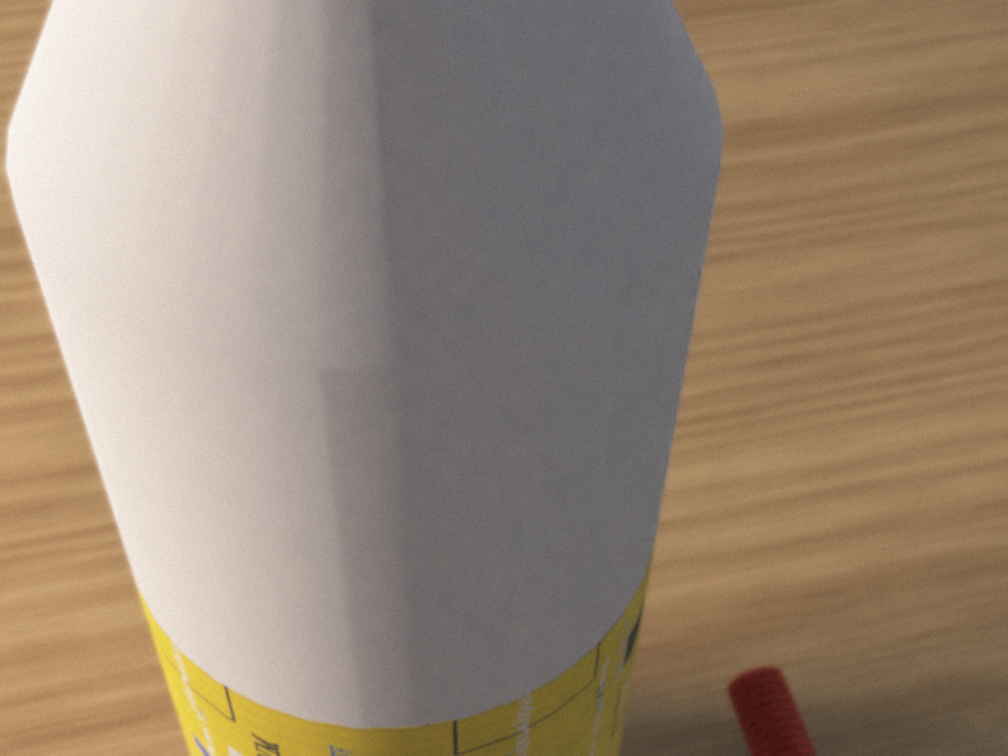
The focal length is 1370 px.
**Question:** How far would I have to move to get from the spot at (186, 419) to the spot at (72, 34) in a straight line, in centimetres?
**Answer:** 4.3

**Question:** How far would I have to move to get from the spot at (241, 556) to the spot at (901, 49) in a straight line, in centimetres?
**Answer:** 48.8

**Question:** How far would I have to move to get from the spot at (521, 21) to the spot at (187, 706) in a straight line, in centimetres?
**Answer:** 13.9

